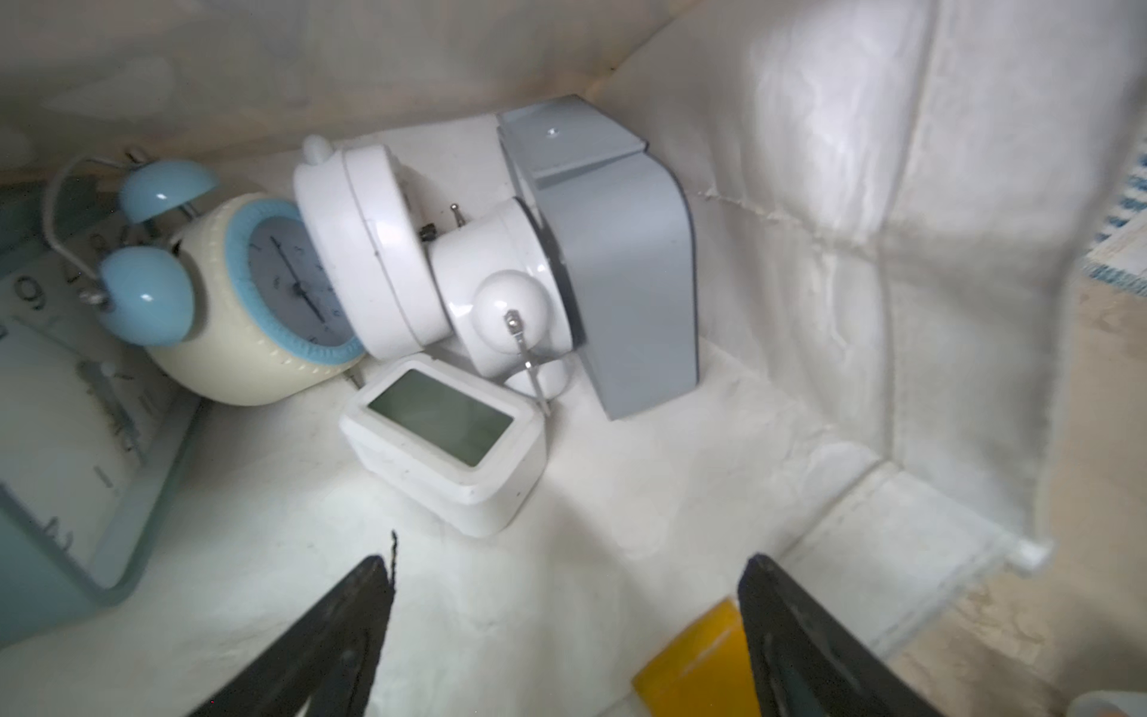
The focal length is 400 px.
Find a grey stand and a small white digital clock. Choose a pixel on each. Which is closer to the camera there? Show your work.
Grey stand: pixel (614, 266), depth ≈ 13.4 cm
Small white digital clock: pixel (443, 443), depth ≈ 16.7 cm
Comparison: 13.4 < 16.7
Closer: grey stand
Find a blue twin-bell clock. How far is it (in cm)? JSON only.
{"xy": [248, 291], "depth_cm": 16.2}
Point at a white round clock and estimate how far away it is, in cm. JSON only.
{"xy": [373, 248], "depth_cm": 16.5}
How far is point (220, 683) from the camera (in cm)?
12.6
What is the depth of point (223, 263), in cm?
15.7
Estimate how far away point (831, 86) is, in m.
0.096
